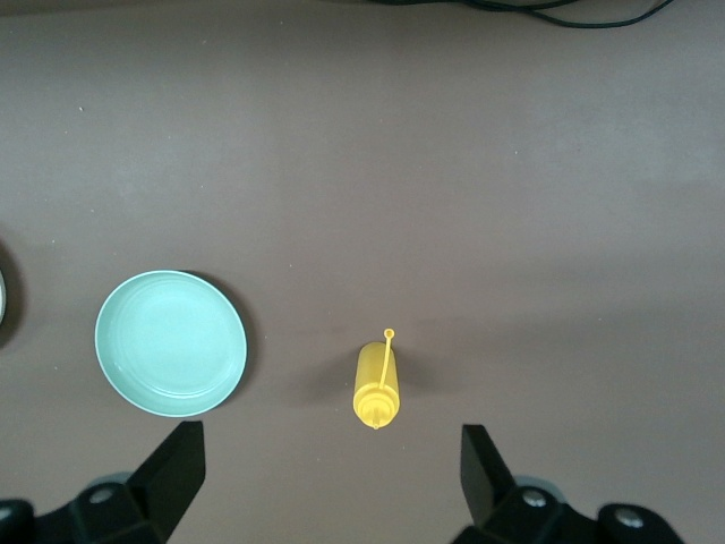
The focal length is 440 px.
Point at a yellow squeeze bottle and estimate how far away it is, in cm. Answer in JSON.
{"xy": [376, 401], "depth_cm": 44.0}
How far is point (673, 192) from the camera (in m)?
0.543
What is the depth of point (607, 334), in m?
0.574
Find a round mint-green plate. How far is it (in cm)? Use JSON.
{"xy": [170, 333], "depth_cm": 58.0}
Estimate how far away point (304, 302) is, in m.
0.576
